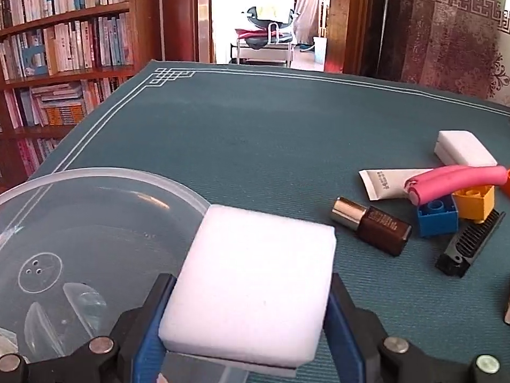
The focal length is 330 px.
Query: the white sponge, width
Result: 4.8 cm
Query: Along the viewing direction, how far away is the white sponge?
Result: 9.9 cm
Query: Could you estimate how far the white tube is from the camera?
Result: 26.3 cm
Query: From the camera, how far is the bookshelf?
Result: 109.9 cm
